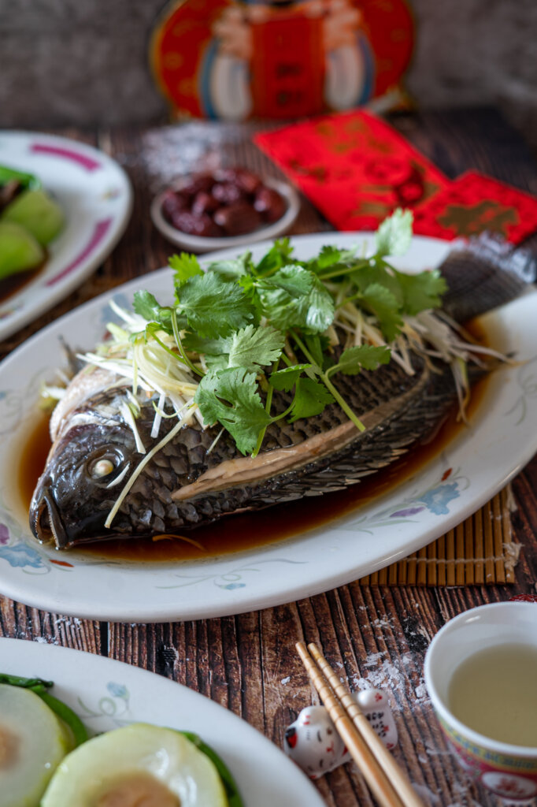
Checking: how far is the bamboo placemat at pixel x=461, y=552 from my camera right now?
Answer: 51.5 cm.
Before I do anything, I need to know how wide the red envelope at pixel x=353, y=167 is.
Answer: It measures about 8.5 cm.
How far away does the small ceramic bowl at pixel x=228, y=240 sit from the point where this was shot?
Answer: Close to 70.9 cm.
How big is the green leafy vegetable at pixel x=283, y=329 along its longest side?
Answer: Roughly 15.2 cm.
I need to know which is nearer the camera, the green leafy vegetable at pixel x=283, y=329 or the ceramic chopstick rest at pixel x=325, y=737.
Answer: Closer: the ceramic chopstick rest
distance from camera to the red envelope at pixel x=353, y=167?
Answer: 79.0 cm.
